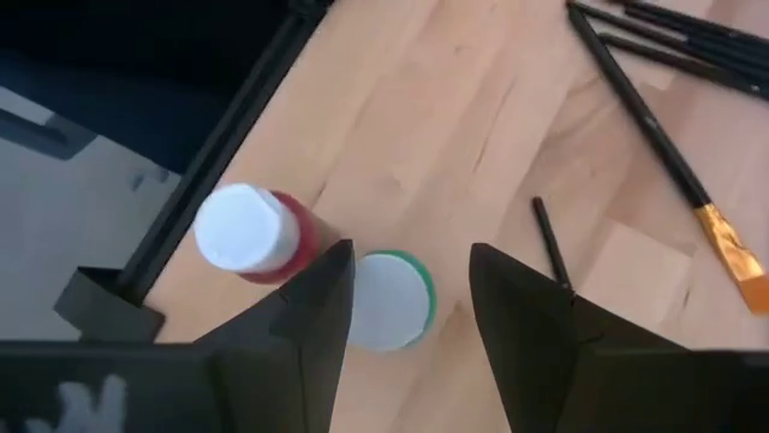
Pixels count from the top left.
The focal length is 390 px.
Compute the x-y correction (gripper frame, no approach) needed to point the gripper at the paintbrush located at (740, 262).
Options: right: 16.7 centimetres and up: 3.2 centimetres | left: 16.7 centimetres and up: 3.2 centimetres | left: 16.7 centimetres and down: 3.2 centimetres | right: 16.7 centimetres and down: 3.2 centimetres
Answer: right: 16.7 centimetres and down: 3.2 centimetres
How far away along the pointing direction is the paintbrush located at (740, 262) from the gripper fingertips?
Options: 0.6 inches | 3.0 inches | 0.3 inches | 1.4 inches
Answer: 3.0 inches
